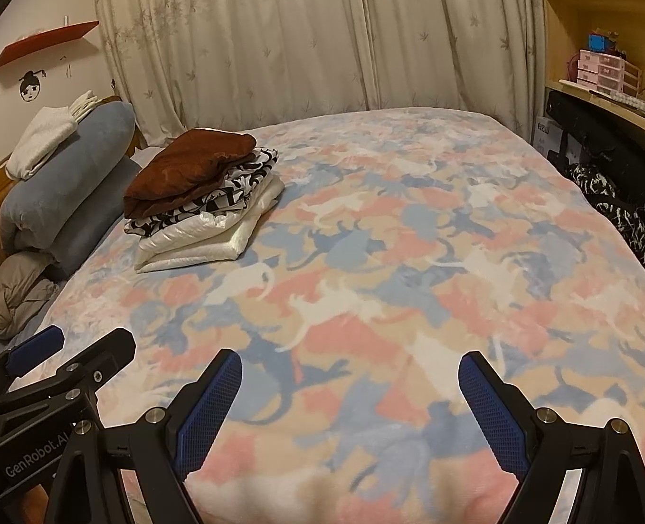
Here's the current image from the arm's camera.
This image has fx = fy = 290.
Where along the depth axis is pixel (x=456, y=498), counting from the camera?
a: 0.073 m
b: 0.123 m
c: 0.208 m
c

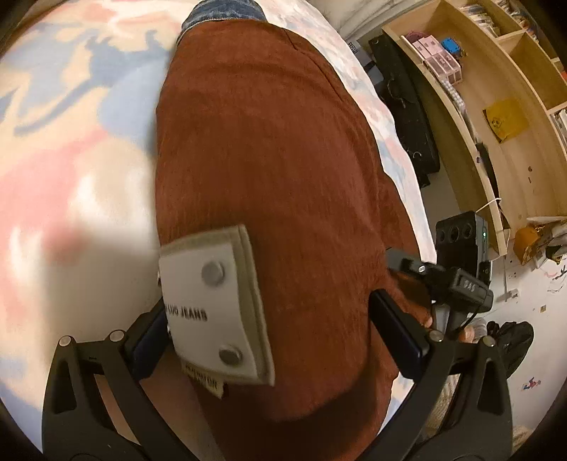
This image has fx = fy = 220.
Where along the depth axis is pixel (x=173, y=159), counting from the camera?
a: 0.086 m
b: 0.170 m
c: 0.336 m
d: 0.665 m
a

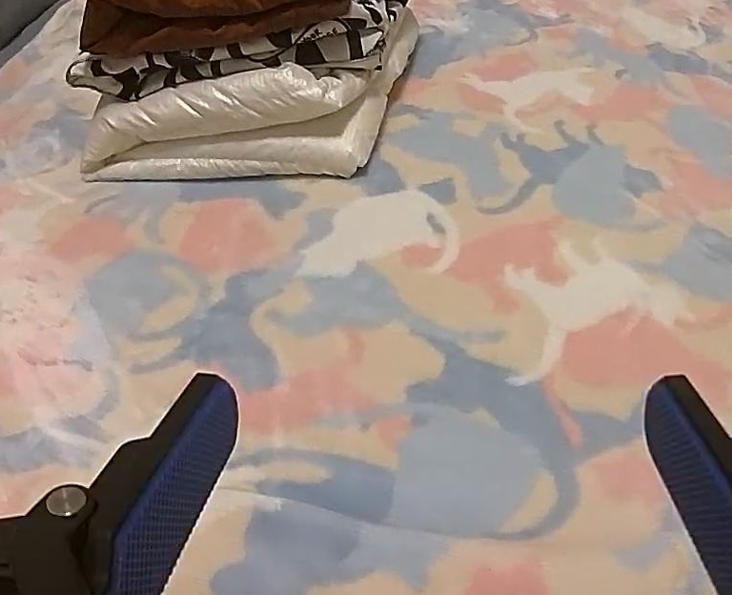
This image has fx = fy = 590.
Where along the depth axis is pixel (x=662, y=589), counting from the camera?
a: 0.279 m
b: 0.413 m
a

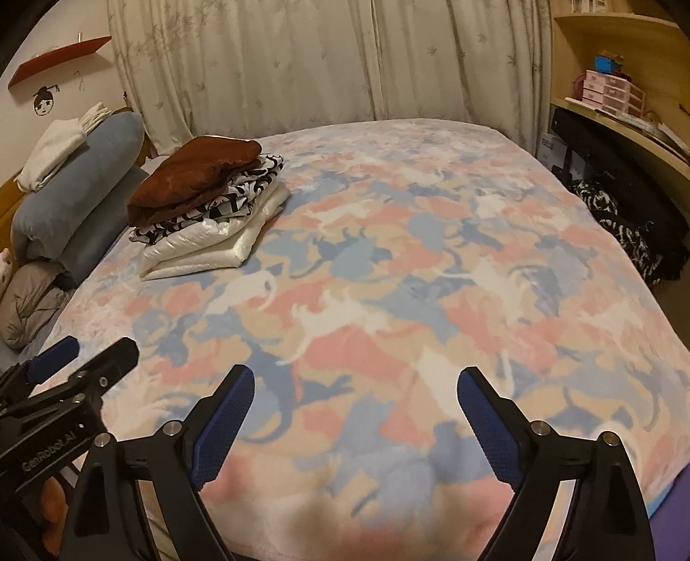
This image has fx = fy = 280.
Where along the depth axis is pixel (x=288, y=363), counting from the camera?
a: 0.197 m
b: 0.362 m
b

